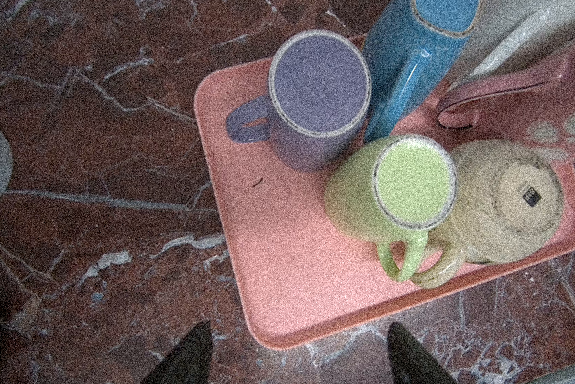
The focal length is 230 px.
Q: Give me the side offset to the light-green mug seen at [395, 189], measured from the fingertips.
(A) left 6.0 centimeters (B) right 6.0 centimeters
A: B
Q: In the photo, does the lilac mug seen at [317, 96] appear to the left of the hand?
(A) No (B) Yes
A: A
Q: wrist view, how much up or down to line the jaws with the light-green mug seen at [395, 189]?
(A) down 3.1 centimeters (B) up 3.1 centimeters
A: B
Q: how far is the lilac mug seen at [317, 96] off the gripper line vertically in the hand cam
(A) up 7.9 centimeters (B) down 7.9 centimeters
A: A
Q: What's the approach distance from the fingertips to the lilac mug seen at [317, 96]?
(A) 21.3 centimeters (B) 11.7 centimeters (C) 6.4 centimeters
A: B
